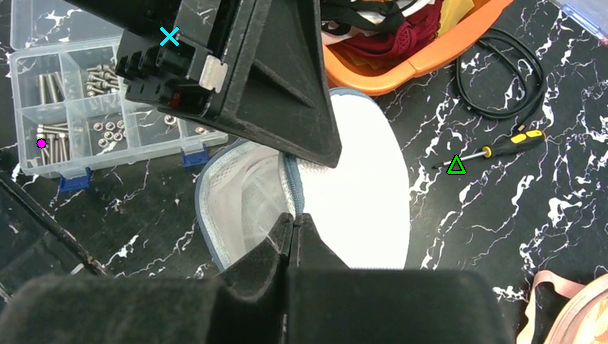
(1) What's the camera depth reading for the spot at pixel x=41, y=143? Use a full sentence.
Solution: The camera is separated from the spot at pixel x=41, y=143 by 14.1 inches.
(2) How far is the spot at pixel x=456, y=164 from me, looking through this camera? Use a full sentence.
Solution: The spot at pixel x=456, y=164 lies at roughly 17.0 inches from the camera.
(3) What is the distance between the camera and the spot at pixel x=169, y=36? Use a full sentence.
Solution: From where the picture was taken, the spot at pixel x=169, y=36 is about 3.8 inches away.
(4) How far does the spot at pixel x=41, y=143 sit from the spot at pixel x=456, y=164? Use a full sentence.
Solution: The spot at pixel x=456, y=164 and the spot at pixel x=41, y=143 sit about 18.6 inches from each other.
